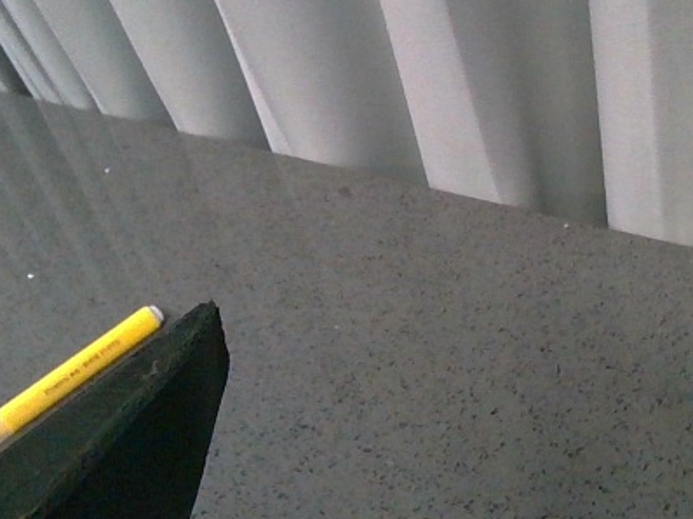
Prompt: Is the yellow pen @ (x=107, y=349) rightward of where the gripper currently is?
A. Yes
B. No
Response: B

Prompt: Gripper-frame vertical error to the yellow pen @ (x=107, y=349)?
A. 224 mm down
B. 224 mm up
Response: A

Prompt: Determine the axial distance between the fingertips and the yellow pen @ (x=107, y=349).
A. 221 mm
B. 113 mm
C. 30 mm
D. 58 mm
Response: A

